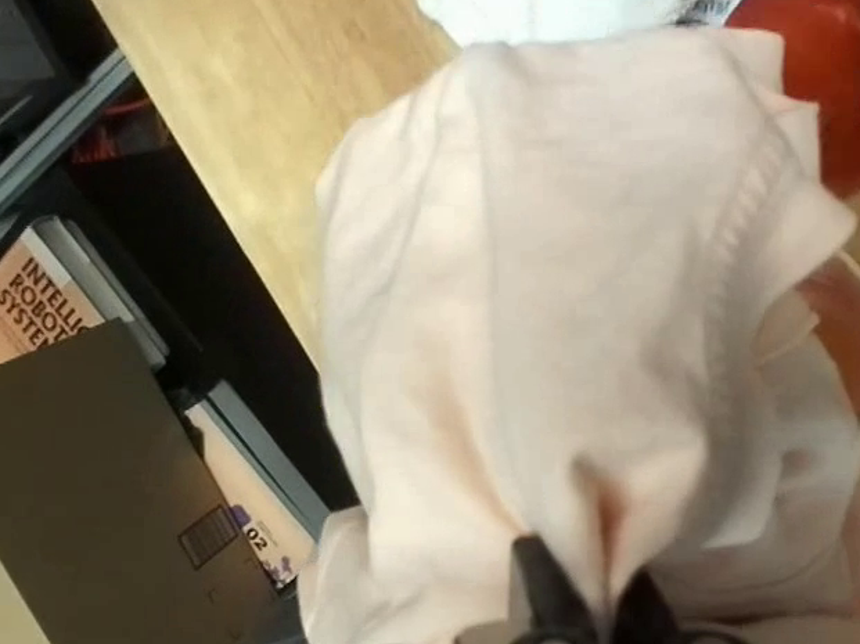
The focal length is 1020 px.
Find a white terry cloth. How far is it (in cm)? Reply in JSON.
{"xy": [582, 220], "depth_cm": 15.7}
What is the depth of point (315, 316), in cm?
51.1
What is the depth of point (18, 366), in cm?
86.0
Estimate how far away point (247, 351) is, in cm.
105.9
